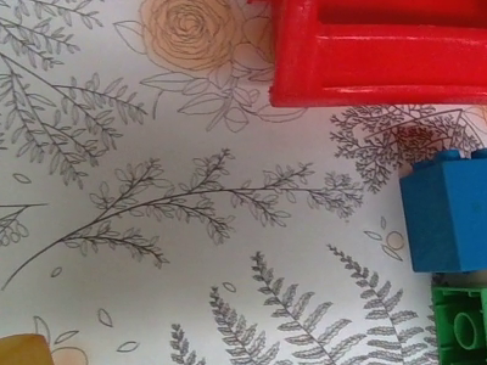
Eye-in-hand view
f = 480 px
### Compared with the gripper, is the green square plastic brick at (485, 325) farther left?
No

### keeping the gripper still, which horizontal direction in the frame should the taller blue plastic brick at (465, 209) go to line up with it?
left

